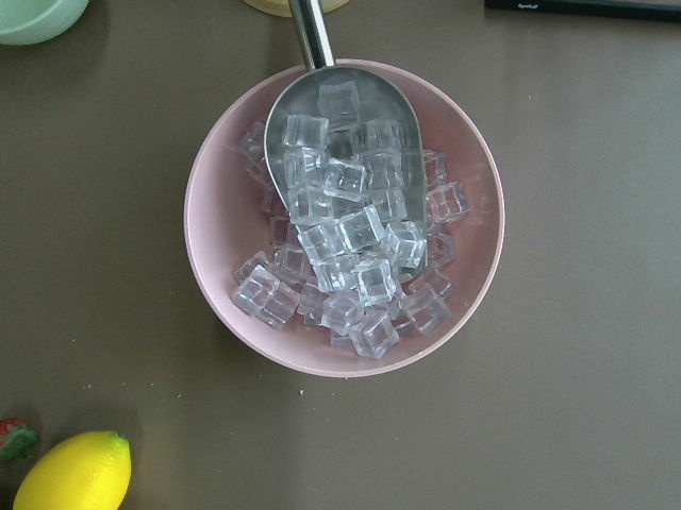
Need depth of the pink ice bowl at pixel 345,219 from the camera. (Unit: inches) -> 12.3 inches
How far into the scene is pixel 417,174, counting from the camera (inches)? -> 12.3 inches
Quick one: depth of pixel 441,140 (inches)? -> 13.4 inches
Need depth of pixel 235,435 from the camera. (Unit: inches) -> 15.5 inches
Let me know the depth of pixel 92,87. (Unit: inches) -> 16.3 inches
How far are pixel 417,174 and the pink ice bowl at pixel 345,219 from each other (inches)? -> 2.1 inches
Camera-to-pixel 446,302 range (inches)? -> 13.0 inches
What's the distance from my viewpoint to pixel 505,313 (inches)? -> 15.6 inches
